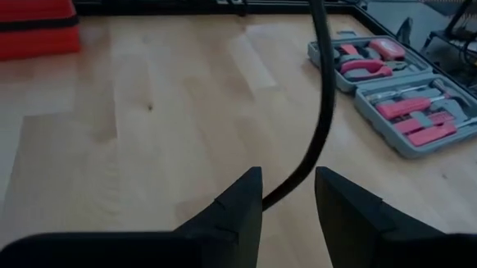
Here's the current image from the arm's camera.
The red-rimmed box at pixel 37,31, left of the hand or right of it?
Answer: Left.
Please report the left/right offset of the tool case at pixel 434,123 from the gripper.
Answer: Right 22.8 centimeters.
wrist cam says up or down from the gripper axis for the red-rimmed box at pixel 37,31?
Answer: Up.
